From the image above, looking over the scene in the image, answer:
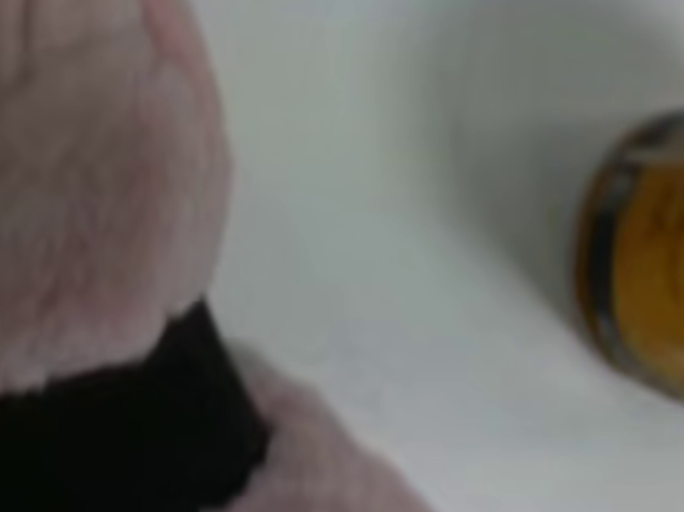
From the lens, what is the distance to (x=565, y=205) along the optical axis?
28.3 centimetres

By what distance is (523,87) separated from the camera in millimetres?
277

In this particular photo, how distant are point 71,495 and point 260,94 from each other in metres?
0.086

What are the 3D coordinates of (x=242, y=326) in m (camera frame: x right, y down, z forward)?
(-0.019, 0.013, 0.254)

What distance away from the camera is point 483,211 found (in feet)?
0.901

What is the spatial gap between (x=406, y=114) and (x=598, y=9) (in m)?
0.050

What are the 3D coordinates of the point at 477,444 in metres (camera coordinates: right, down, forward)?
(0.027, 0.037, 0.276)

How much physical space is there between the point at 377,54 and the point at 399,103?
1.1 centimetres

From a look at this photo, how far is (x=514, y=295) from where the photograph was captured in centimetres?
27.9

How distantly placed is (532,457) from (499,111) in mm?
71

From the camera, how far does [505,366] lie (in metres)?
0.278

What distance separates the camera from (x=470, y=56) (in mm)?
271

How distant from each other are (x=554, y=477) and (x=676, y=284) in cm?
5.4

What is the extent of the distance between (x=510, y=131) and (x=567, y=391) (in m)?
0.055

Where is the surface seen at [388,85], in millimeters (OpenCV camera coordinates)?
(9, -34, 264)

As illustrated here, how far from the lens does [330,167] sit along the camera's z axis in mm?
259

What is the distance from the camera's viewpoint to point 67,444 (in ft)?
0.667

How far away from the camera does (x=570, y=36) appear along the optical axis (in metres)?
0.281
